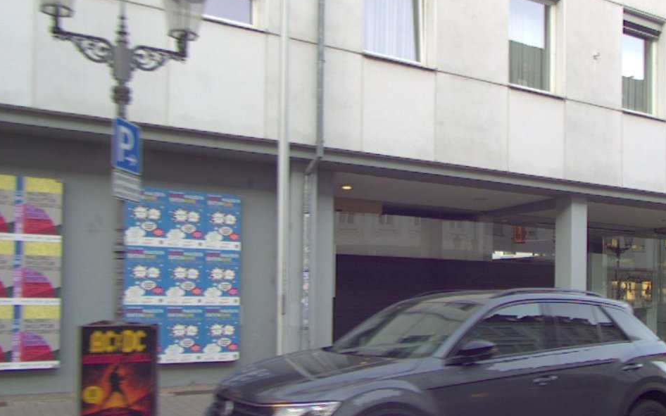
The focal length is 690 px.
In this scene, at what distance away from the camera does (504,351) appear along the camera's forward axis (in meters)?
4.87

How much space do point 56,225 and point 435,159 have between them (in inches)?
248

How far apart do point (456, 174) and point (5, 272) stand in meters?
7.59

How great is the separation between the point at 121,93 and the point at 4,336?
4.93 metres

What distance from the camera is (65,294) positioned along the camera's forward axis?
32.9 ft

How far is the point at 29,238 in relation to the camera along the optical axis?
383 inches

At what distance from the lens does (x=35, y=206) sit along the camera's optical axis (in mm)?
9806

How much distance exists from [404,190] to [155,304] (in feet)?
20.0

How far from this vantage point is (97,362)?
5.72m

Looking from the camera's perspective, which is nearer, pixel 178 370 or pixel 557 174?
pixel 178 370

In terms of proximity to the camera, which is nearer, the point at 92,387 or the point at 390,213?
the point at 92,387

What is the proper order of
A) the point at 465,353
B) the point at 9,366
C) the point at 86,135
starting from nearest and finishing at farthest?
the point at 465,353
the point at 9,366
the point at 86,135

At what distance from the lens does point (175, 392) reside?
9657 mm

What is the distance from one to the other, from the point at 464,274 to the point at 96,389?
11745 mm

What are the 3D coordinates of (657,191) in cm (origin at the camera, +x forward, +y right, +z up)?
(1537, 733, 36)

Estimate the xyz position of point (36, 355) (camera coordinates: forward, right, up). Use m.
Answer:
(9.60, -4.06, -1.96)

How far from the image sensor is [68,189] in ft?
33.4

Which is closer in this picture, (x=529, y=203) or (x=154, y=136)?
(x=154, y=136)

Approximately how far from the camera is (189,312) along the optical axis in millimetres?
10660

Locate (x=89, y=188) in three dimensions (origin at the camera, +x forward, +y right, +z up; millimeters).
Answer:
(10320, -3513, 241)

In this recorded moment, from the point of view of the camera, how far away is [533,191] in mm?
14567

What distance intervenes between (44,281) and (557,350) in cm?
731

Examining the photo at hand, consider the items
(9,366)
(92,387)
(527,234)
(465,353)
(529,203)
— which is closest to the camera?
(465,353)
